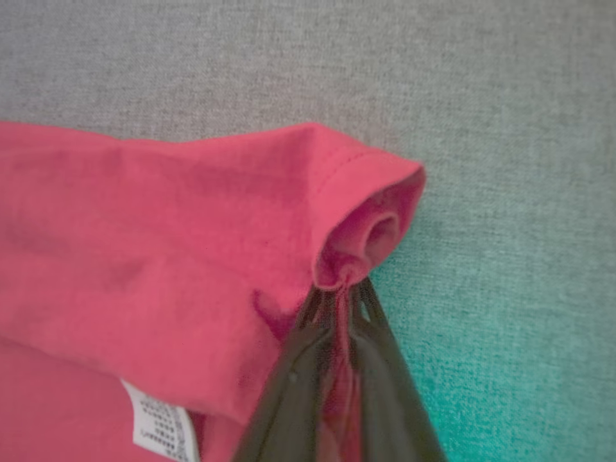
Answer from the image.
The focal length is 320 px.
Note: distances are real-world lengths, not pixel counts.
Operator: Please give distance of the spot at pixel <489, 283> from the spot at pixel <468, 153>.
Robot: Approx. 4.2 cm.
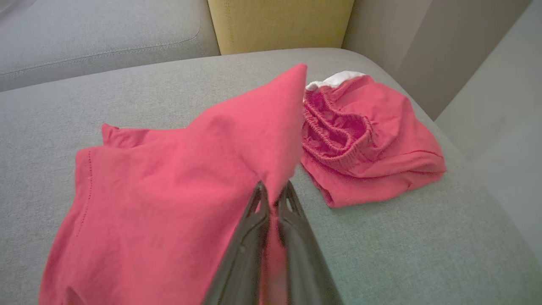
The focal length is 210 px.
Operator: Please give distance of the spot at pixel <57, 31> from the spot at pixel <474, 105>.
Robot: Approx. 104.2 cm.
